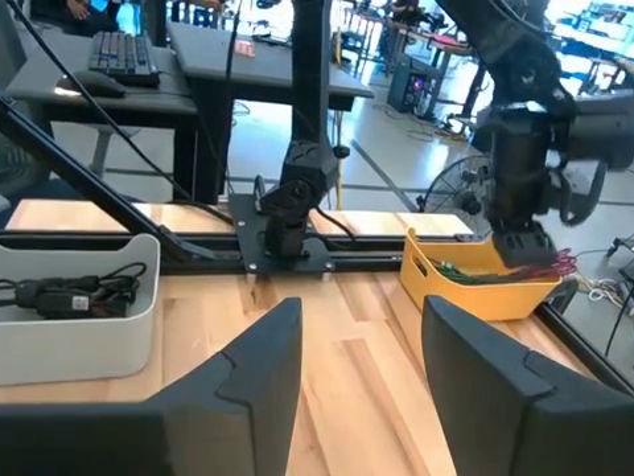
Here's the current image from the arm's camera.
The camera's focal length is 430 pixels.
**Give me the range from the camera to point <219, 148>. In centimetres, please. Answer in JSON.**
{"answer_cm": 101.1}

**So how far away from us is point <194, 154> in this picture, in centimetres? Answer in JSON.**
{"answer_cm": 102.1}

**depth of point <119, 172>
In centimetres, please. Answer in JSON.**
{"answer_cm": 236.3}

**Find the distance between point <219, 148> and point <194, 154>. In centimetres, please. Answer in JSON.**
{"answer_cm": 6.4}

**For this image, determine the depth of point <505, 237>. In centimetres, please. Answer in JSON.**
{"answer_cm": 46.8}

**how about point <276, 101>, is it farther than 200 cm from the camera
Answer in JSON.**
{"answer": false}

